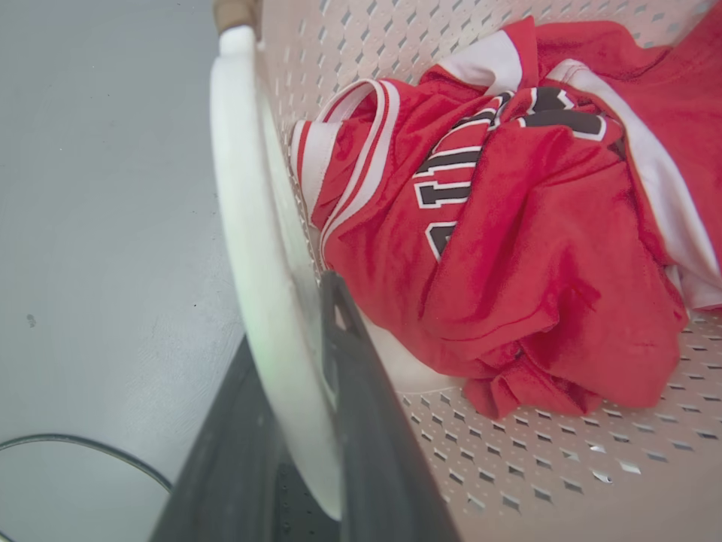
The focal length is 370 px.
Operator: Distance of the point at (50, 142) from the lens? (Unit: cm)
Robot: ~27.9 cm
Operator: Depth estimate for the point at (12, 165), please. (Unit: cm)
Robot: ~27.7 cm
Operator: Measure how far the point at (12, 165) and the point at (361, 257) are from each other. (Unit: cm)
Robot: ~31.8 cm
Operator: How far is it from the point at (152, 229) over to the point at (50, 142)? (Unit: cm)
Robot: ~11.2 cm
